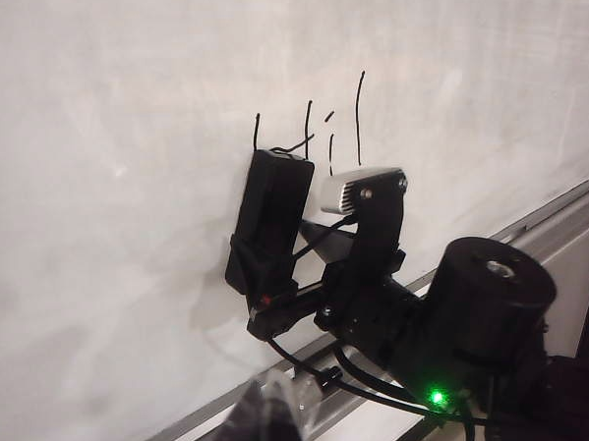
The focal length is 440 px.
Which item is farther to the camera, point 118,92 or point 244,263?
point 244,263

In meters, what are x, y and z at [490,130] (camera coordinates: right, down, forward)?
(0.248, -0.115, 0.561)

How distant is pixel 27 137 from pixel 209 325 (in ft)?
0.729

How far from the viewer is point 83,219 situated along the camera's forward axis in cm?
30.6

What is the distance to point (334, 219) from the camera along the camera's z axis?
454 millimetres

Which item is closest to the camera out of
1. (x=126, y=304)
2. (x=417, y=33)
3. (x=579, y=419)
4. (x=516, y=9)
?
(x=579, y=419)

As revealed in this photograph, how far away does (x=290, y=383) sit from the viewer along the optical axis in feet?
1.624

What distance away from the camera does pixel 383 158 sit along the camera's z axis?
0.462 m

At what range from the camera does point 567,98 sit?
65.3 cm

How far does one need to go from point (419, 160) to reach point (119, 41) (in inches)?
13.25

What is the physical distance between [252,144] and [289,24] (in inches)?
3.77

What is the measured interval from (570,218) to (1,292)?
84.7 centimetres

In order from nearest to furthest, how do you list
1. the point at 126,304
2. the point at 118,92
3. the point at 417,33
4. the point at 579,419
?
1. the point at 579,419
2. the point at 118,92
3. the point at 126,304
4. the point at 417,33

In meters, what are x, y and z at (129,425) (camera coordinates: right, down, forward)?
(-0.147, 0.183, 0.405)

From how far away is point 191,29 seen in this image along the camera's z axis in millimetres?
297

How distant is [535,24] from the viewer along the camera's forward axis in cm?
53.0

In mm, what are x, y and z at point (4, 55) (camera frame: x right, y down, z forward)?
(-155, -88, 242)

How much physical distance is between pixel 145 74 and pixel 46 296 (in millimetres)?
165

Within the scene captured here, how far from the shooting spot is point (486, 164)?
0.587 m

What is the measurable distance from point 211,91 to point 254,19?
6.0 cm

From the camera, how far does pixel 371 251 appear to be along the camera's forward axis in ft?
1.010

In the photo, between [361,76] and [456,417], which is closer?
[456,417]

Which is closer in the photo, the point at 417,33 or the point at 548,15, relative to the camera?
the point at 417,33
